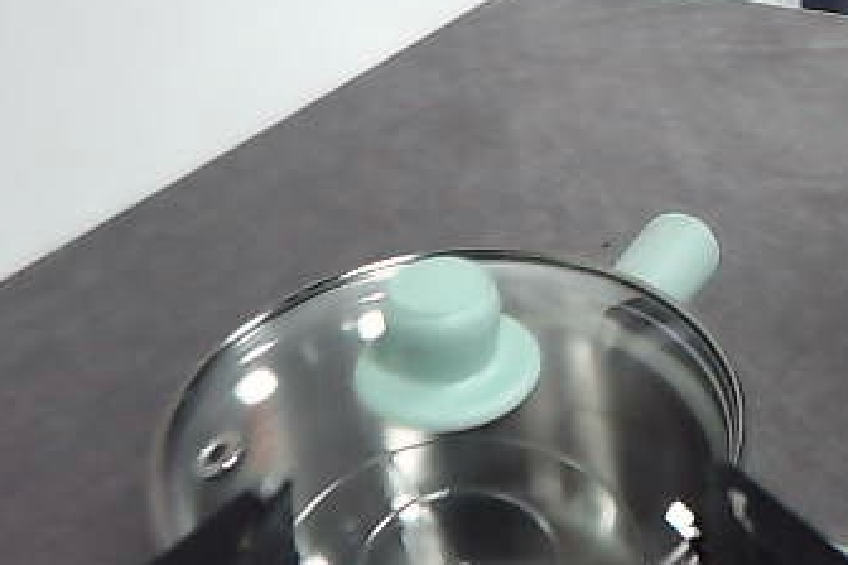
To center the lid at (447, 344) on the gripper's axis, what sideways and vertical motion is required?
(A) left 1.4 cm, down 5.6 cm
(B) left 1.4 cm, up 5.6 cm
(A)

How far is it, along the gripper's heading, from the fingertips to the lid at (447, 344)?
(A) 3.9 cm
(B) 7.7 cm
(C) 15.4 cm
(C)

